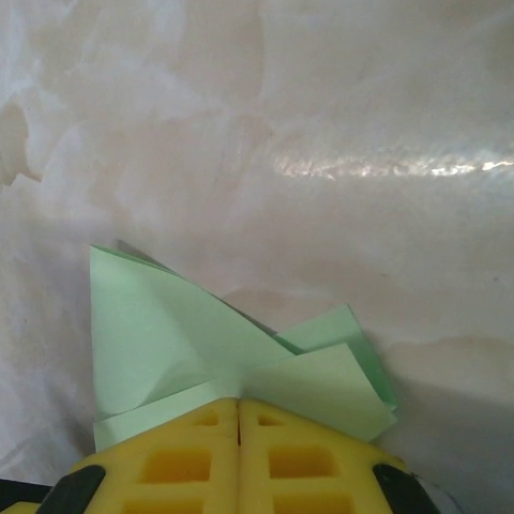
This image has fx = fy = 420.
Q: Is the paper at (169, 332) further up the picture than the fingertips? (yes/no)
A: yes
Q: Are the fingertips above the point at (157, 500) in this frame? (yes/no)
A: yes
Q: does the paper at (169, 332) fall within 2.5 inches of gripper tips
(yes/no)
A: yes
